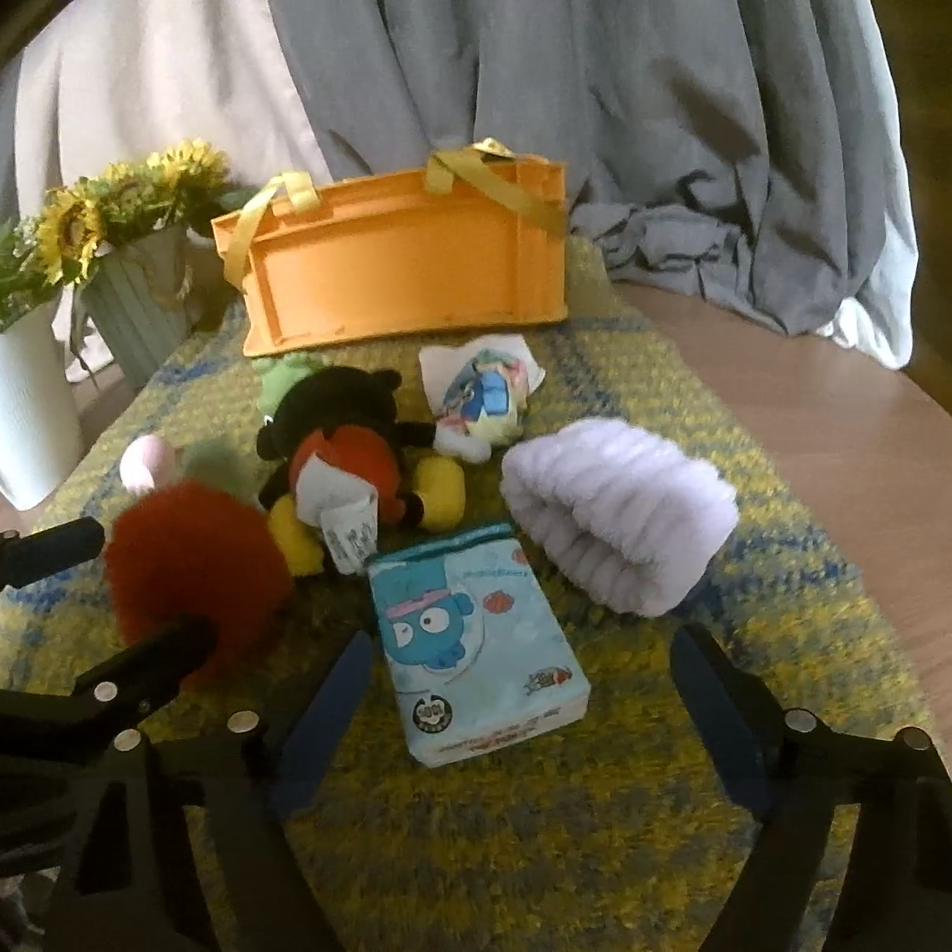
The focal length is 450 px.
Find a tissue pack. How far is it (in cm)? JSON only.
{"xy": [477, 652], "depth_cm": 11.8}
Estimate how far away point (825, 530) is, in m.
0.180
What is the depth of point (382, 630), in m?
0.125
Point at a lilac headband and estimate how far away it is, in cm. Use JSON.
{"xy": [624, 513], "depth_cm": 13.7}
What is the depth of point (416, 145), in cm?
37.5
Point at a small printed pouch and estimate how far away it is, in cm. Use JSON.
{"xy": [485, 396], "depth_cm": 20.7}
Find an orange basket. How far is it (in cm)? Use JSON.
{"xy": [404, 264], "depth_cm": 30.7}
